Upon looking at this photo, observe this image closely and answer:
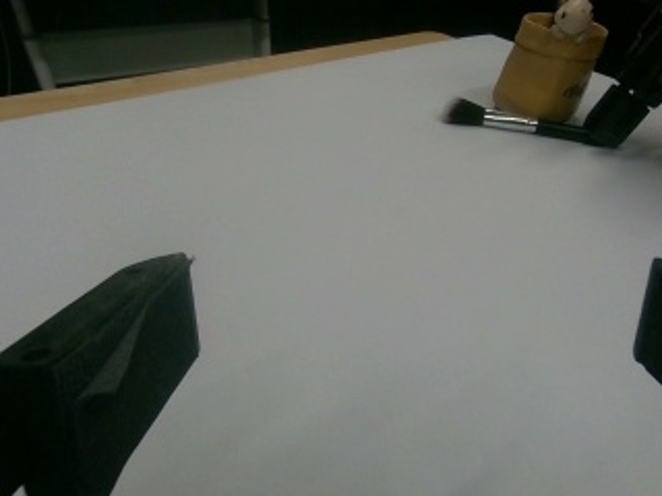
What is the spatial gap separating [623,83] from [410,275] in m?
0.270

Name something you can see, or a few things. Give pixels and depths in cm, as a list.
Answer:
- tan pot (551, 69): 35.6 cm
- black-handled makeup brush (520, 122): 37.4 cm

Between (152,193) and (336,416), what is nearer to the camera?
(336,416)

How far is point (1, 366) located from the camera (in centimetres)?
5.6

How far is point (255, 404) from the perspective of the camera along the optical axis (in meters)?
0.177

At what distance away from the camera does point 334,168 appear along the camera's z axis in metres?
0.317

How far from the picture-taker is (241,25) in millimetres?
1731

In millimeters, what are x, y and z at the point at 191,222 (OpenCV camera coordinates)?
(-78, -15, 263)

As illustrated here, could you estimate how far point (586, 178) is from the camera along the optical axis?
32.5 centimetres

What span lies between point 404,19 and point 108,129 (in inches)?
52.75

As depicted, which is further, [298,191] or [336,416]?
[298,191]

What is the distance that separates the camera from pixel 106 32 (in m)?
1.523

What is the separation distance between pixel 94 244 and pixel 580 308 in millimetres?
255

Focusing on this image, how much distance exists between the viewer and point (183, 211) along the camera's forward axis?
0.269 metres

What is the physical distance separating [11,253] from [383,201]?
0.662ft

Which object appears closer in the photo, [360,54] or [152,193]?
[152,193]

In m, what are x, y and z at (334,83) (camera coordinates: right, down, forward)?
(0.004, -0.161, 0.442)

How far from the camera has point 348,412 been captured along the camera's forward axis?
0.175 meters
